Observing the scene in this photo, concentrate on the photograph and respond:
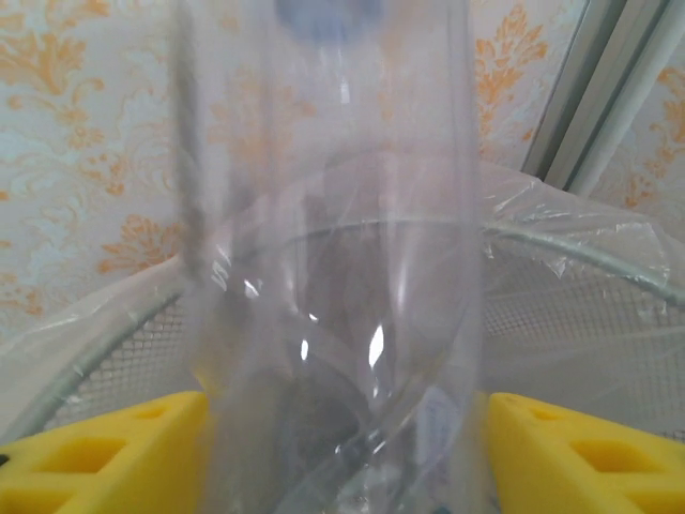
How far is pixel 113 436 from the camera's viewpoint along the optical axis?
0.230ft

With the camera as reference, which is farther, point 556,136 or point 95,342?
point 556,136

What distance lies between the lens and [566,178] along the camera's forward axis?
294 millimetres

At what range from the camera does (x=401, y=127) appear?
22.9 centimetres

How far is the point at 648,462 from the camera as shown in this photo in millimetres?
65

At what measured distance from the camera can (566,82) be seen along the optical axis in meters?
0.255

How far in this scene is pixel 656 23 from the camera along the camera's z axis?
0.699ft

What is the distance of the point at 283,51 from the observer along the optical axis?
0.594ft

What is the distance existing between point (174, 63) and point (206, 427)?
5.63 inches

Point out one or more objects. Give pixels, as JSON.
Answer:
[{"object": "clear bottle", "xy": [333, 269]}]

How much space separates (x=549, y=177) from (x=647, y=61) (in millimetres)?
88

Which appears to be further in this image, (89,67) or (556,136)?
(556,136)

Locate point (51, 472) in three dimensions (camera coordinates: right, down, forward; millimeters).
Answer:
(-44, 33, 62)

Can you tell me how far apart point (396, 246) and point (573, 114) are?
0.179 m

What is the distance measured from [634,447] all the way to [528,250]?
0.106 metres

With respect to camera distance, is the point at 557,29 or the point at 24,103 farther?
the point at 557,29

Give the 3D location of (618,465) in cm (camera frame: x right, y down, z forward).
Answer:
(4.6, 3.6, 7.1)

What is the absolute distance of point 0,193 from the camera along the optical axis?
0.176m
